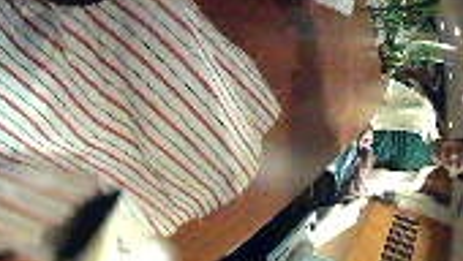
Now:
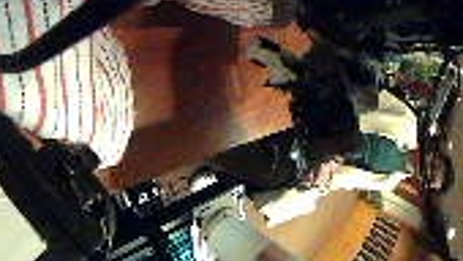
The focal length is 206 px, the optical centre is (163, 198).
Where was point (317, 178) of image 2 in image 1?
[357, 188]
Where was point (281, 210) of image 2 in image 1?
[328, 229]
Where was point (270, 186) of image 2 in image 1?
[312, 205]
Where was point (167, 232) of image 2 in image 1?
out of view
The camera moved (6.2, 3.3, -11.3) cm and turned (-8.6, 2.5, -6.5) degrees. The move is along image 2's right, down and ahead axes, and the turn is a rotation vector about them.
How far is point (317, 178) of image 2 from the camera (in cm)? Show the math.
Same point in image 1: (357, 188)
Lens distortion: too large to triangulate
Depth by eye ≈ 66.2 cm
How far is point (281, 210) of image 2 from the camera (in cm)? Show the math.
Same point in image 1: (328, 229)
Lens distortion: too large to triangulate
Depth by eye ≈ 74.5 cm
